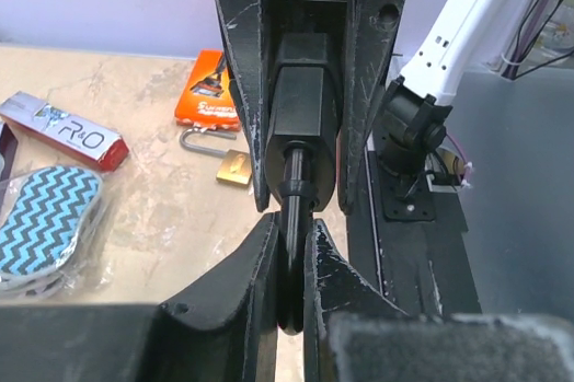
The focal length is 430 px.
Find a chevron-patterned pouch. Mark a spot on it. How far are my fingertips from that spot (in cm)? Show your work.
Where the fingertips would meet: pixel (293, 225), depth ≈ 14.8 cm
Chevron-patterned pouch: pixel (53, 219), depth ≈ 46.5 cm
Ahead = object depth - fingertip depth = 46.5 - 14.8 = 31.7 cm
Right of the fingertips ≈ -28.2 cm
Down from the fingertips ≈ 4.7 cm
Straight-line distance = √(ahead² + right² + down²) = √(31.7² + (-28.2)² + 4.7²) = 42.7 cm
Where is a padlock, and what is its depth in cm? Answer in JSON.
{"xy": [236, 168], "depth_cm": 59.8}
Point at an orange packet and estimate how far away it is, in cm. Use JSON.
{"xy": [206, 106], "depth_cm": 66.6}
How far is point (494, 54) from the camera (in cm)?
83.0
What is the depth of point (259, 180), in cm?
16.9
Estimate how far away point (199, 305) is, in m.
0.076
